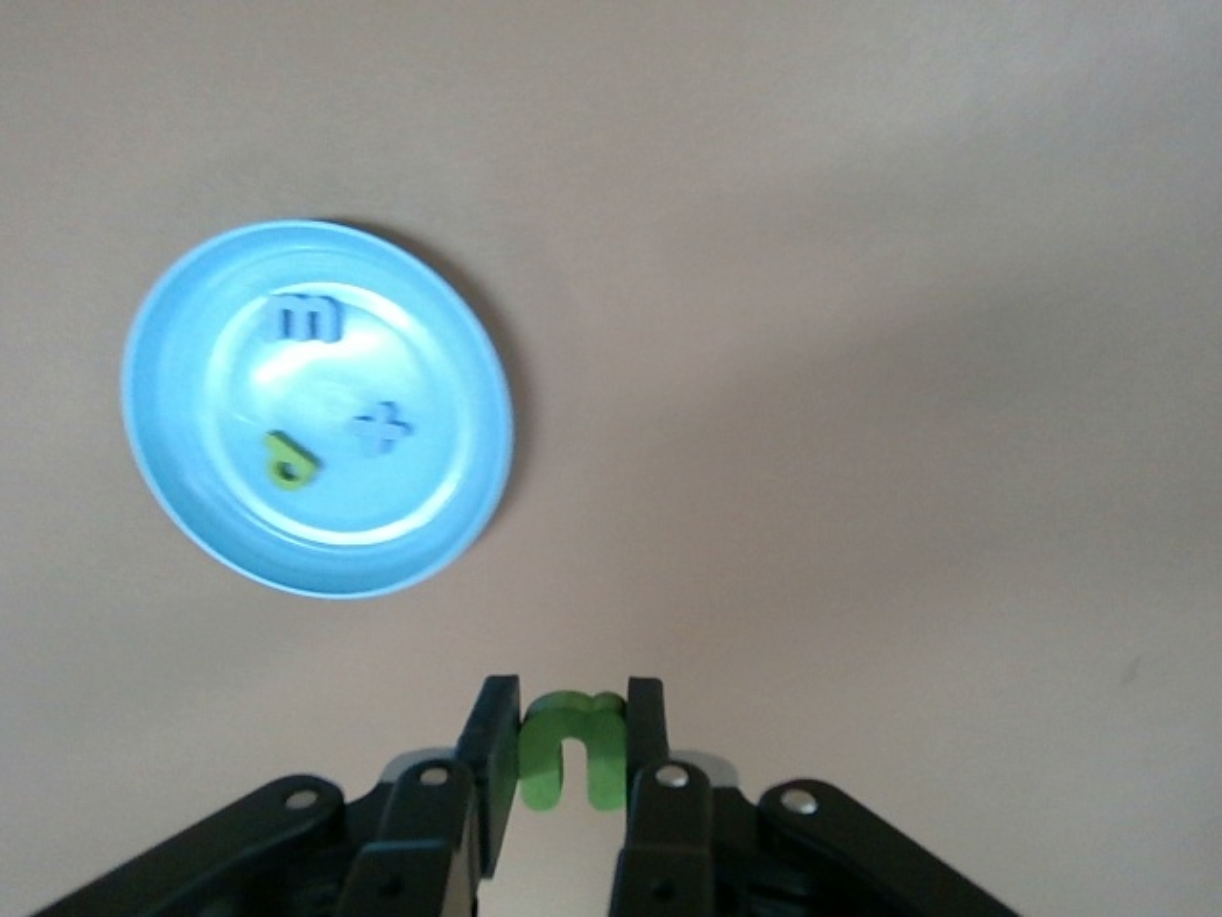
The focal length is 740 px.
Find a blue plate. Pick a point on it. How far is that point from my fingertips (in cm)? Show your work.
Where the fingertips would meet: at (570, 746), depth ≈ 16.4 cm
Blue plate: at (319, 419), depth ≈ 40.2 cm
Forward = object depth − fingertip depth = 40.2 − 16.4 = 23.8 cm
Right of the fingertips ≈ -15.2 cm
Down from the fingertips ≈ -8.8 cm
Straight-line distance = √(forward² + right² + down²) = √(23.8² + (-15.2)² + (-8.8)²) = 29.6 cm
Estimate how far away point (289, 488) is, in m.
0.409
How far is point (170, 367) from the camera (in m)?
0.387
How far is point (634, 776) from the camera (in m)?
0.123
